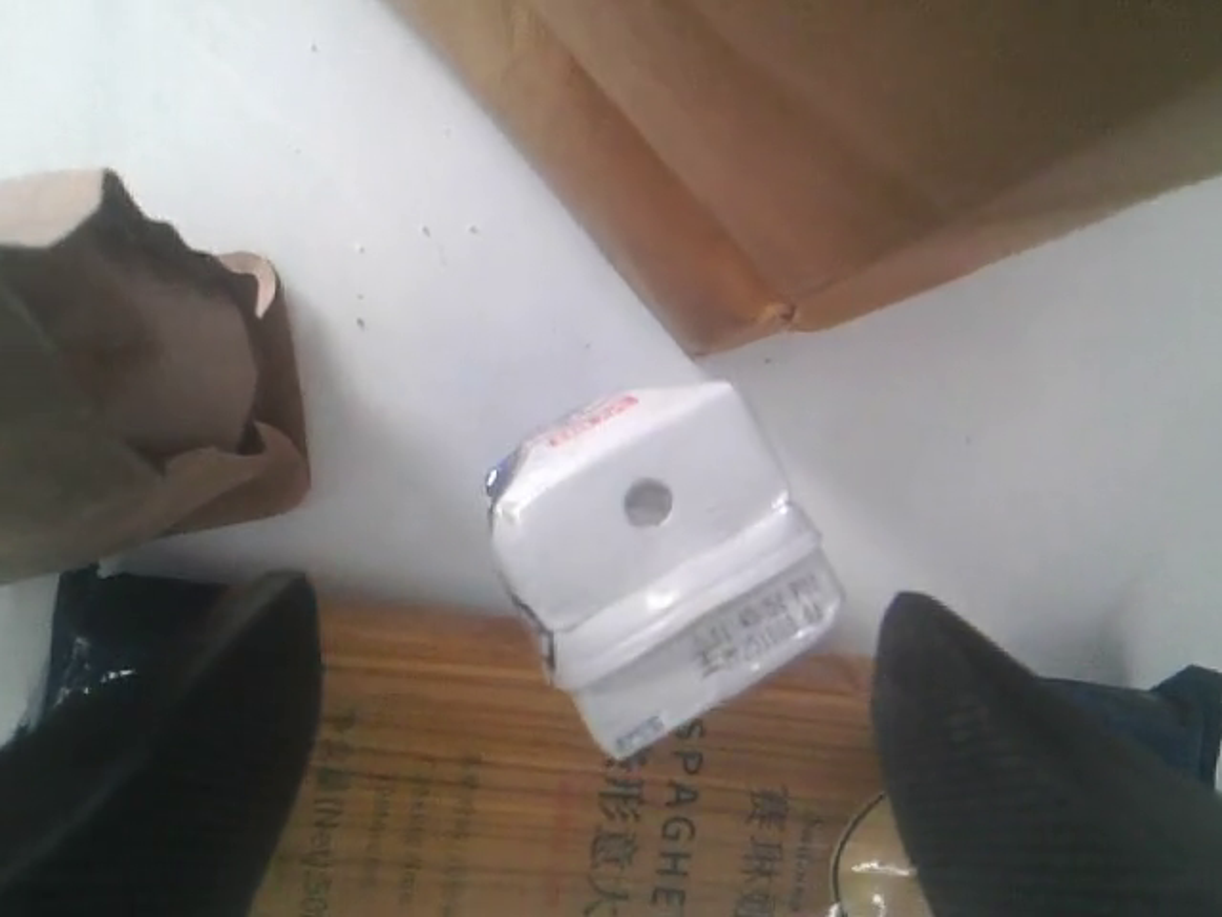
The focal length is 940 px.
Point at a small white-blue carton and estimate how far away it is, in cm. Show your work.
Location: (650, 554)
Edge pixels: (533, 622), (786, 483)
Size in pixels = sqrt((786 - 533)^2 + (622 - 483)^2) = 289 px
Real size: about 4.4 cm
Depth = focal length * real size / size in pixels = 940 * 4.4 / 289 = 14.3 cm
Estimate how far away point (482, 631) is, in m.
0.22
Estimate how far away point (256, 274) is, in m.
0.23
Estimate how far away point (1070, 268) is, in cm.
26.6
